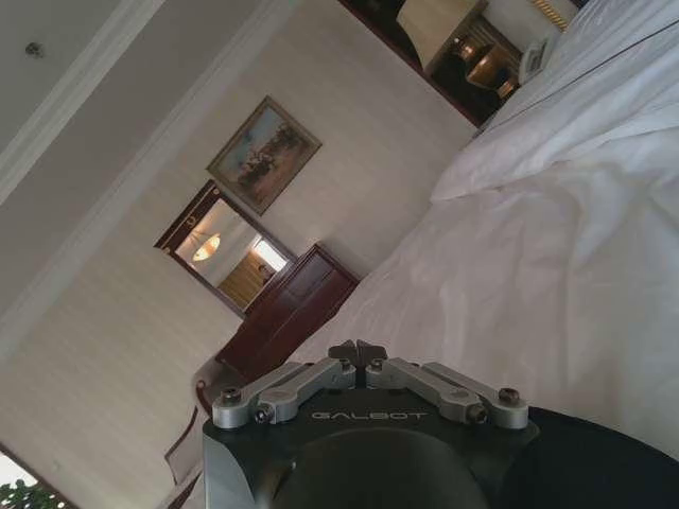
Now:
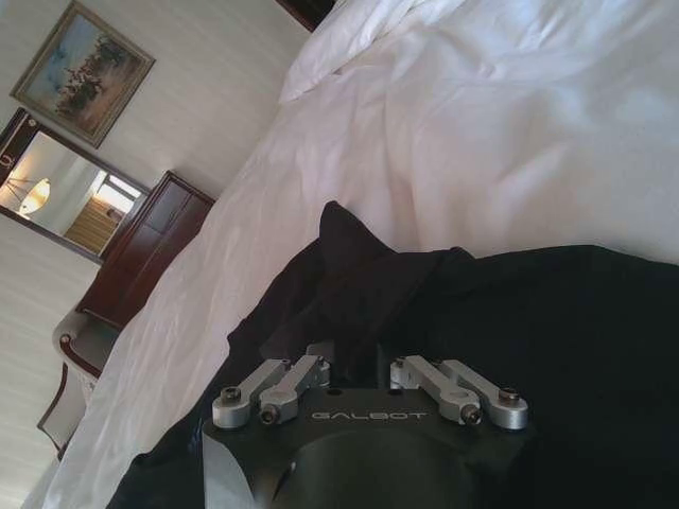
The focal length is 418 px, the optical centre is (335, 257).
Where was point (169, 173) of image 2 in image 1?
[316, 246]
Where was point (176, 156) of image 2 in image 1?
[325, 229]
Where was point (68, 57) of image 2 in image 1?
[253, 140]
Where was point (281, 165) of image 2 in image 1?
[423, 292]
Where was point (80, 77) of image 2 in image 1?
[259, 156]
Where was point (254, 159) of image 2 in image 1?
[396, 258]
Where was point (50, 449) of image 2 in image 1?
[169, 481]
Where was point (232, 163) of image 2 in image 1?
[376, 241]
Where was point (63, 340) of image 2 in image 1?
[199, 386]
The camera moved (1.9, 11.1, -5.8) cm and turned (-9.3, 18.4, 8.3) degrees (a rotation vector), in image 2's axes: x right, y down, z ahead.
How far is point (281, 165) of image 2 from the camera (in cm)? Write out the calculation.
Same point in image 1: (423, 292)
Lens distortion: small
Corrected for the turn = (423, 292) rotated by (9.3, -18.4, -8.3) degrees = (287, 220)
Disparity in y = 220 - 165 = 55 px
Pixels from centre = 220 - 257 = -37 px
Depth = (focal length * move down - pixels from centre * move ahead) / disparity = (418 * 11.1 - (-37) * (-5.8)) / 55 = (4639.8 - 214.6) / 55 = 4425.2 / 55 = 80.5 cm
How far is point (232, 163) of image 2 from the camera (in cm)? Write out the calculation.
Same point in image 1: (376, 241)
Lens distortion: small
Corrected for the turn = (376, 241) rotated by (9.3, -18.4, -8.3) degrees = (232, 175)
Disparity in y = 175 - 163 = 12 px
Pixels from centre = 175 - 257 = -82 px
Depth = (focal length * move down - pixels from centre * move ahead) / disparity = (418 * 11.1 - (-82) * (-5.8)) / 12 = (4639.8 - 475.6) / 12 = 4164.2 / 12 = 347.0 cm
